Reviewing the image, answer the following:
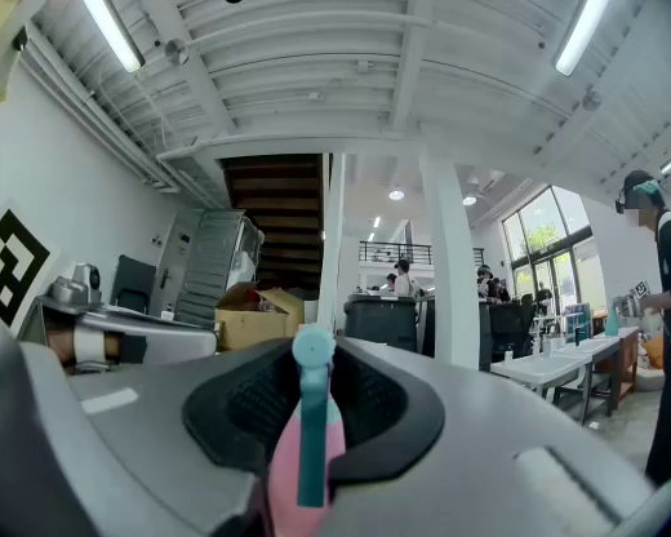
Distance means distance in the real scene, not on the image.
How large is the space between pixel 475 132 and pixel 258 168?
7.733 feet

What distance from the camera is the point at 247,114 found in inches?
55.03

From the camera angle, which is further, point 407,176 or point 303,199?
point 407,176

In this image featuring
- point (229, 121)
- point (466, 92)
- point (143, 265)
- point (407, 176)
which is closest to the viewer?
point (466, 92)

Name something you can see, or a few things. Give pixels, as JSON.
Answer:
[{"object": "bottle", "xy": [303, 465]}]

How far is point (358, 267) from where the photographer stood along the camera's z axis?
8.393 feet

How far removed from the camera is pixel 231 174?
201.3cm

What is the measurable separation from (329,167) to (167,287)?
3.028 metres

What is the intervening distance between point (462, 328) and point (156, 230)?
3732 mm

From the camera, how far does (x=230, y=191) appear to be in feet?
6.942

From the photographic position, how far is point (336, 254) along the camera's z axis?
1.451 metres

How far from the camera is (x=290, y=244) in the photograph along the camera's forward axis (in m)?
2.668

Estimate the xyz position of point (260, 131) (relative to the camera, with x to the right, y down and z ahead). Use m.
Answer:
(-0.695, -1.276, 1.470)

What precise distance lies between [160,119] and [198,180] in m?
0.940

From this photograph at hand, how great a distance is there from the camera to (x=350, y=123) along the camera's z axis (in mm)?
1459

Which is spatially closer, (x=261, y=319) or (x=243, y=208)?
(x=261, y=319)

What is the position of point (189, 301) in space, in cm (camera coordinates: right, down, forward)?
(-125.0, 31.6, 142.8)

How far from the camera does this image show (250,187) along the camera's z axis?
2071 millimetres
